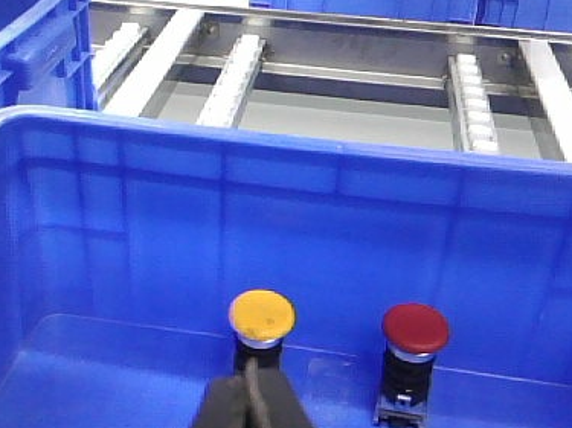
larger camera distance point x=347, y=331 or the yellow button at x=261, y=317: point x=347, y=331
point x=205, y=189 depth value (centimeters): 44.5
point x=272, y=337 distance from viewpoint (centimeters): 41.4
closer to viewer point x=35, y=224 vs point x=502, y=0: point x=35, y=224
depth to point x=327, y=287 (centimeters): 47.3
